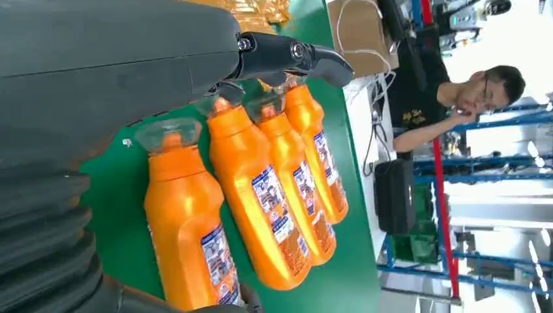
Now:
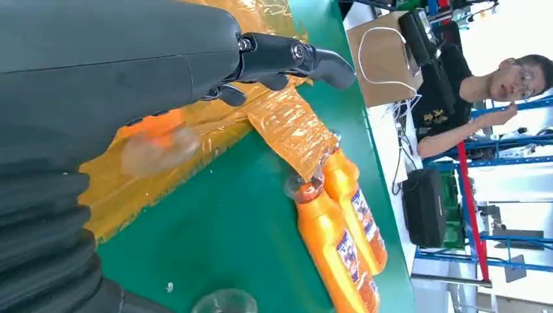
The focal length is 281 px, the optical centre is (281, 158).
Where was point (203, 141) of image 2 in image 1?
hidden
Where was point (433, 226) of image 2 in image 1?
[402, 213]
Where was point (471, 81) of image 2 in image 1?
[446, 84]
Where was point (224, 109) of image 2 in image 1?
hidden
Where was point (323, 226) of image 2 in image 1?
[283, 149]
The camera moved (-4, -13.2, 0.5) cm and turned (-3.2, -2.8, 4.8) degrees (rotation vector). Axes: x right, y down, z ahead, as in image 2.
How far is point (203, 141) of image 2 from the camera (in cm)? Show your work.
Match in image 1: hidden, so can't triangulate
Estimated depth ≈ 30.3 cm
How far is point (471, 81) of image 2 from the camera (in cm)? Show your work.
Match in image 1: (446, 84)
Lens distortion: small
Corrected for the turn = (446, 84) rotated by (3.2, 2.8, -4.8) degrees = (460, 49)
Shift in y = 49 − 81 = -32 px
Pixels from centre = 49 − 158 = -109 px
Depth = (focal length × move down − pixels from centre × move ahead) / shift = (281 × (-13.2) − (-109) × 0.5) / (-32) = (-3709.2 − (-54.5)) / (-32) = -3654.7 / (-32) = 114.2 cm
